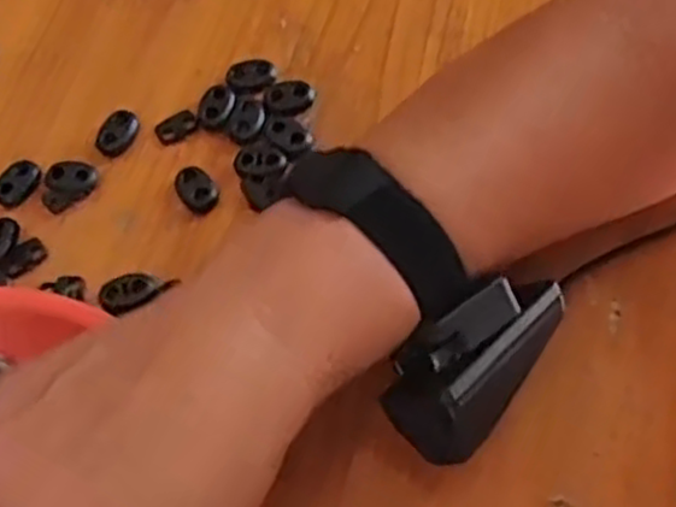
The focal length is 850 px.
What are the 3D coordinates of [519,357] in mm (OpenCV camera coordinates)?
(61, 35, 285)

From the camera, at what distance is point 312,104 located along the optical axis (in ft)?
1.22

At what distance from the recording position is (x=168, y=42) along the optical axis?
1.303 feet

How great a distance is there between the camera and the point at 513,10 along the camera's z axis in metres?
0.39

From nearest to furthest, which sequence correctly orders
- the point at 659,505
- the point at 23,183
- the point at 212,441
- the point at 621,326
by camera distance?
the point at 212,441 < the point at 659,505 < the point at 621,326 < the point at 23,183

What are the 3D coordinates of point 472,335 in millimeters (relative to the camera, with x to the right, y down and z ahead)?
(42, 26, 264)

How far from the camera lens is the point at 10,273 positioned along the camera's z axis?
0.35 metres

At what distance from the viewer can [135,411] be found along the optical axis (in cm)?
23.2

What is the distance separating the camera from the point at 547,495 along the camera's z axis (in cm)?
29.8

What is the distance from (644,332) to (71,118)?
25.9 cm

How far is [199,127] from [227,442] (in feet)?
0.58

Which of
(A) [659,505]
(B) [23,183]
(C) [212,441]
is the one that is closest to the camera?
(C) [212,441]

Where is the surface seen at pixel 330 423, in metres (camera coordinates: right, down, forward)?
(-0.003, 0.061, 0.306)

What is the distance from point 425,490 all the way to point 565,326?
0.269 feet

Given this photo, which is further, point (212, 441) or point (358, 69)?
point (358, 69)

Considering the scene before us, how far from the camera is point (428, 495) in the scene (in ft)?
0.98

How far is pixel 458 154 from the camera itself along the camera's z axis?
262 millimetres

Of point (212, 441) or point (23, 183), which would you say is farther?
point (23, 183)

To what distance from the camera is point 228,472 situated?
235 mm

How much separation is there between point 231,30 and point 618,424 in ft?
0.80

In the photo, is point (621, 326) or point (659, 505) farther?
point (621, 326)

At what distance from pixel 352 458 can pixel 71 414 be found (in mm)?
108

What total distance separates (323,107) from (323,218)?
0.12 metres
